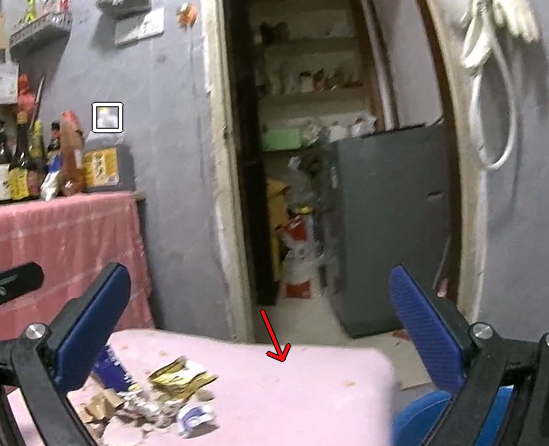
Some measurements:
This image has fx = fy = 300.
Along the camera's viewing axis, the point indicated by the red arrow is 39.3 centimeters out.
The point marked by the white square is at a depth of 70.0 centimeters.
